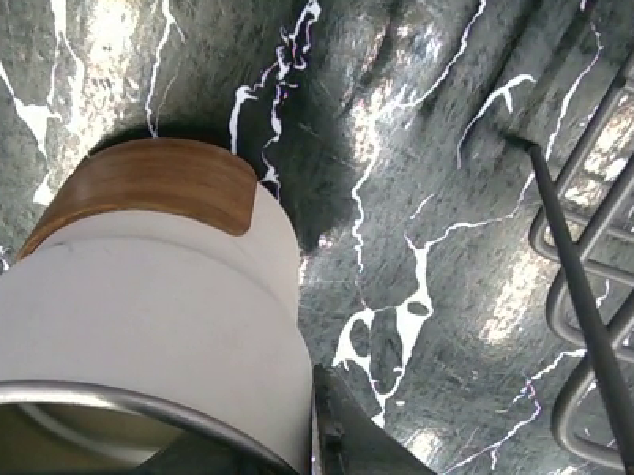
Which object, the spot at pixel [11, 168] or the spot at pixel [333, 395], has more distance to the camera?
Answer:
spot at pixel [11, 168]
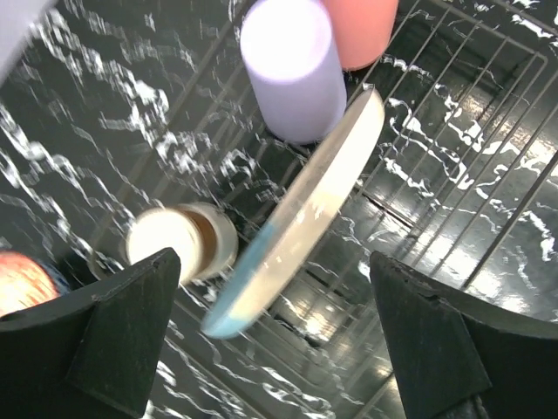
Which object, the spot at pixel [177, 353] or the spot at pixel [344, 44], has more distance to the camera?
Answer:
spot at pixel [177, 353]
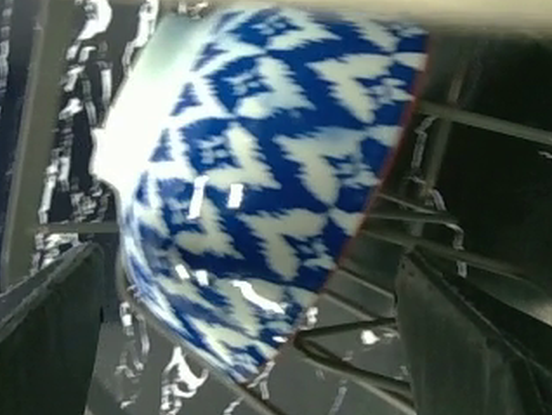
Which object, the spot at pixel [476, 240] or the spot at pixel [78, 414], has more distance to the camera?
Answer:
spot at pixel [476, 240]
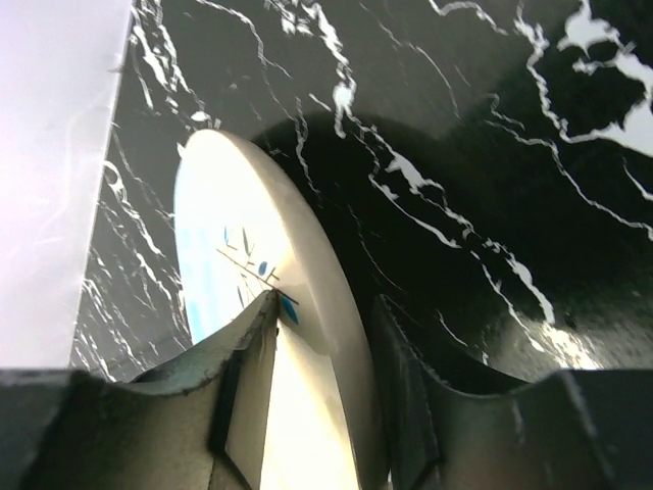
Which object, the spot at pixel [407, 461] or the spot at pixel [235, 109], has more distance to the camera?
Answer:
spot at pixel [235, 109]
